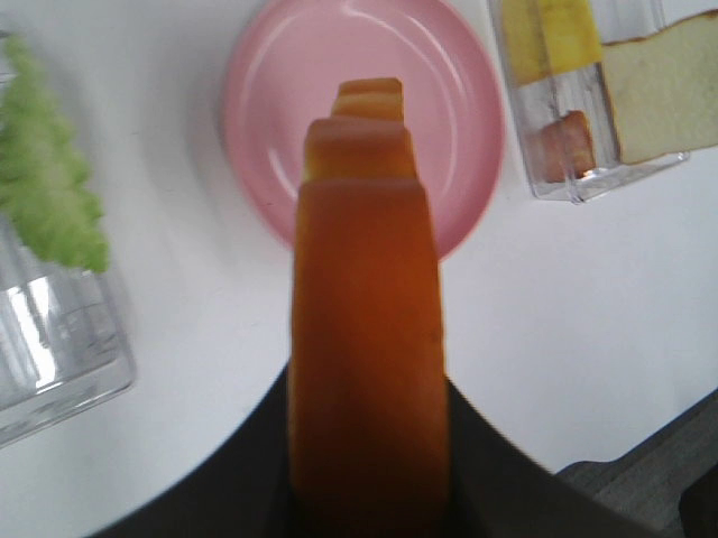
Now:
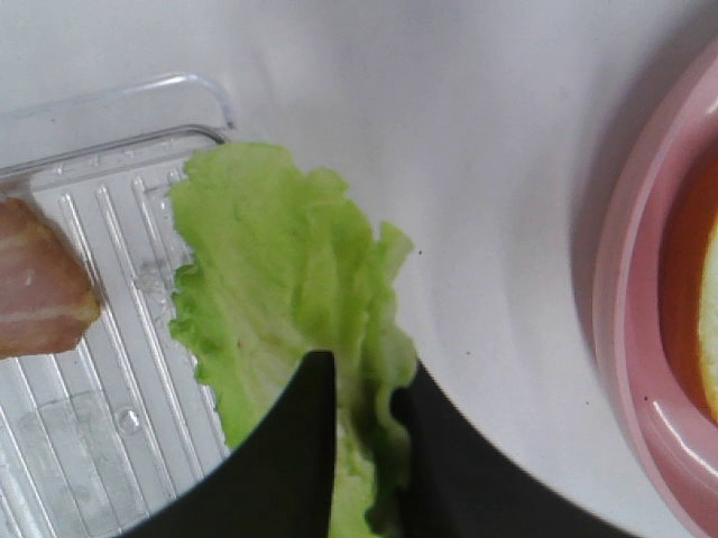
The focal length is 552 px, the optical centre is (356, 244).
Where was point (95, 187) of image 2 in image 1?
out of view
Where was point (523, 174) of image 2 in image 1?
[180, 90]
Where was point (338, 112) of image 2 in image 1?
[65, 56]
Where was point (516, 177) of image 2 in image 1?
[176, 92]
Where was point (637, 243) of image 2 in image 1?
[242, 120]
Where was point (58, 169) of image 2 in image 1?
out of view
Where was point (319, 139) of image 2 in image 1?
[55, 71]
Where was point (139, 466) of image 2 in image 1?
out of view
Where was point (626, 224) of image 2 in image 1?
[231, 106]
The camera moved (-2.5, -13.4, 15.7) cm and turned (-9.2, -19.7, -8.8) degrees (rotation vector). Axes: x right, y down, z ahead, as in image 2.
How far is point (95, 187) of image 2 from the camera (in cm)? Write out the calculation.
In image 1: out of view, so can't triangulate
Estimated depth: about 17.6 cm
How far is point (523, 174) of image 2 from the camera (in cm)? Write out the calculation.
In image 1: (180, 90)
Lens distortion: small
Corrected for the turn = (180, 90) rotated by (9.2, 19.7, 8.8) degrees = (403, -14)
Disparity in y = -14 - 174 = -188 px
Pixels from centre = -14 - 244 = -258 px
Depth = (focal length * move down - pixels from centre * move ahead) / disparity = (552 * (-13.4) - (-258) * 15.7) / (-188) = (-7396.8 - (-4050.6)) / (-188) = -3346.2 / (-188) = 17.8 cm
